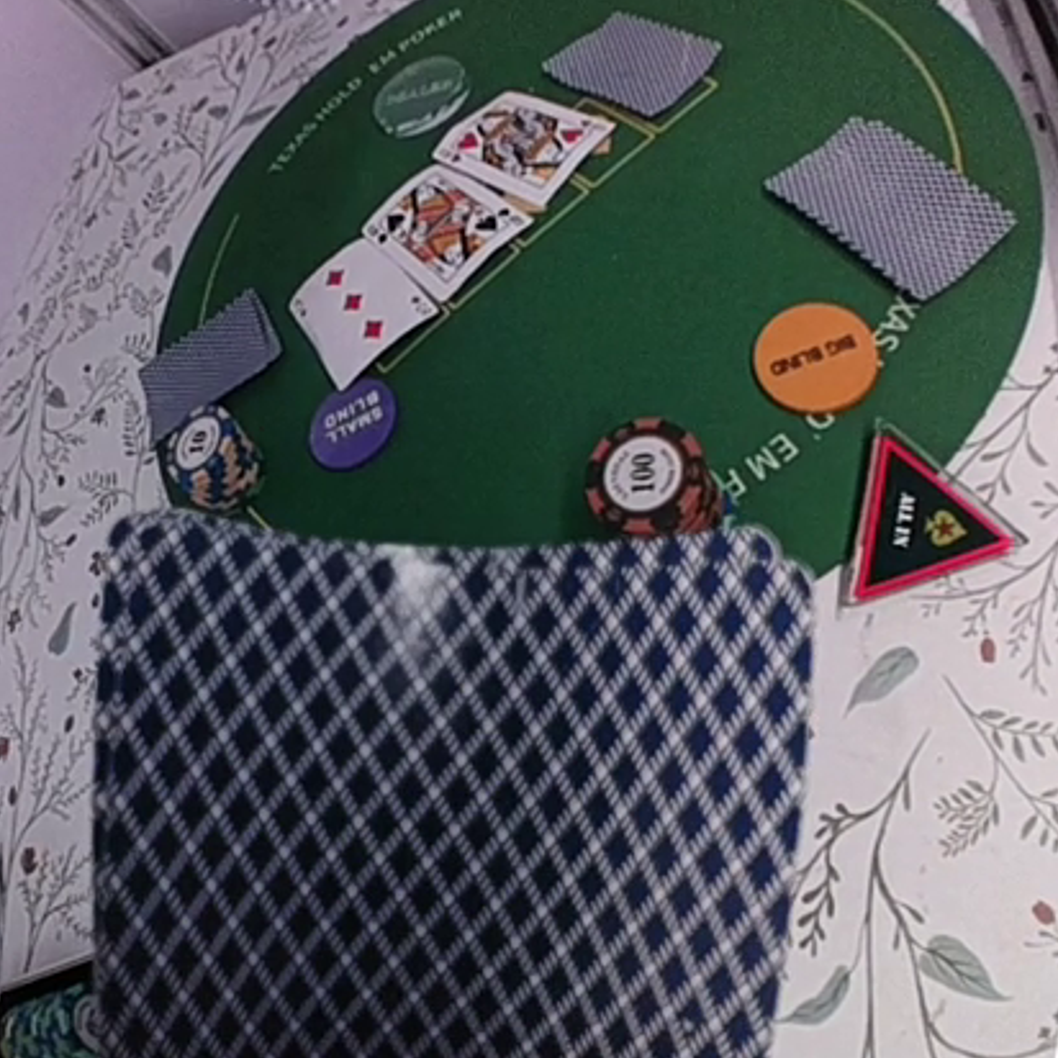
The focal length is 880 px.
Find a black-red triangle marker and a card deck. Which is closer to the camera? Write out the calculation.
Black-red triangle marker: at (928, 530), depth ≈ 26.3 cm
Card deck: at (358, 301), depth ≈ 42.7 cm
Compare the depths: 26.3 < 42.7
Answer: black-red triangle marker
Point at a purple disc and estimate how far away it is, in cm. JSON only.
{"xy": [353, 427], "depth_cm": 40.1}
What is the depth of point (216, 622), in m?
0.066
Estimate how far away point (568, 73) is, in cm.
41.2
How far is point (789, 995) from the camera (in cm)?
24.3
